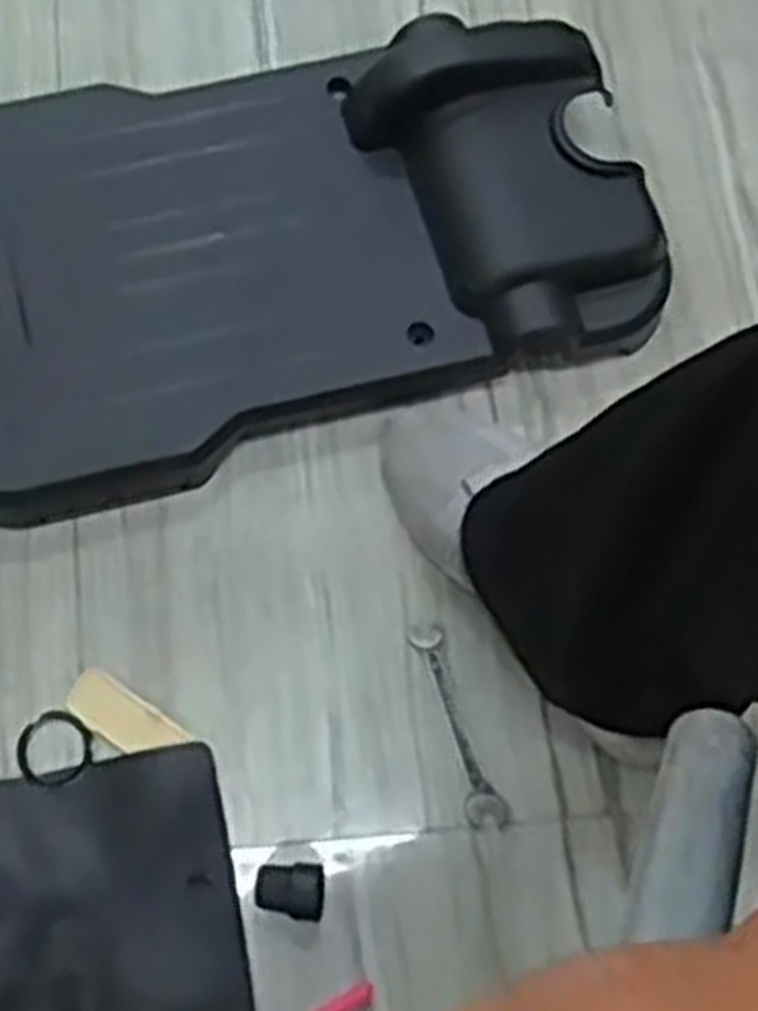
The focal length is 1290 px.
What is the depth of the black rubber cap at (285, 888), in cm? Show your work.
Edges: (253, 892), (325, 892)
True size across the view ≈ 4.0 cm
Size in pixels = 325 - 253 = 72 px
Distance from the camera = focal length · true size / size in pixels = 1290 · 4.0 / 72 = 71.7 cm
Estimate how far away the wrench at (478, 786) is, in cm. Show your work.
Edges: (429, 625), (498, 830)
True size across the view ≈ 12.5 cm
Size in pixels = √((498 - 429)² + (830 - 625)²) = 216 px
Distance from the camera = focal length · true size / size in pixels = 1290 · 12.5 / 216 = 74.7 cm
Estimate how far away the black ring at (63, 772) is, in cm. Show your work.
Edges: (54, 709), (54, 788)
True size across the view ≈ 4.6 cm
Size in pixels = 788 - 709 = 79 px
Distance from the camera = focal length · true size / size in pixels = 1290 · 4.6 / 79 = 75.1 cm
